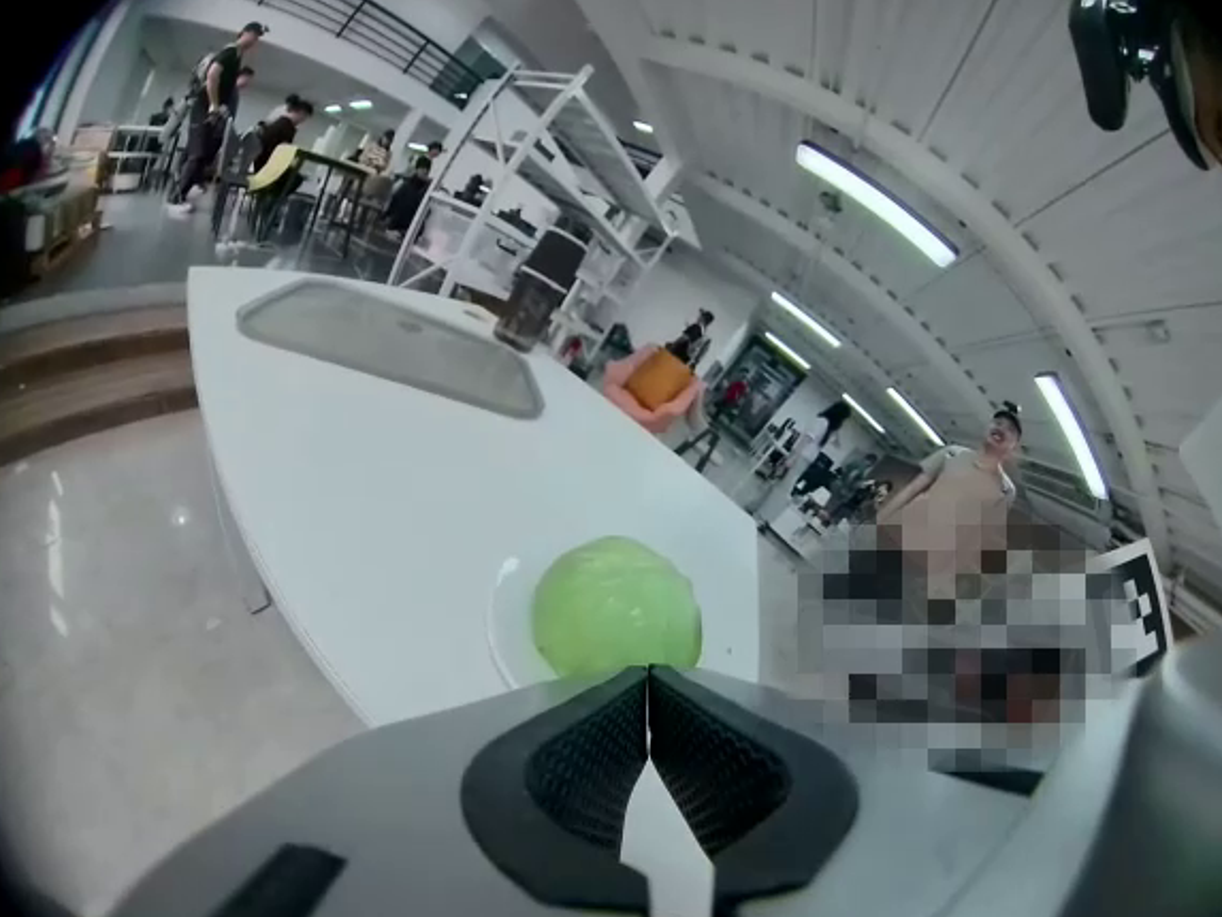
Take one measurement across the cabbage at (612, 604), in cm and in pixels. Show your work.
Physical size ~ 8.4 cm
Endpoints: (533, 611), (695, 598)
Size in the image = sqrt((695 - 533)**2 + (611 - 598)**2) = 163 px
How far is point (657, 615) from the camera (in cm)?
15.1
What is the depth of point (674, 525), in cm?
38.9
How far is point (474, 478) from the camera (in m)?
0.235
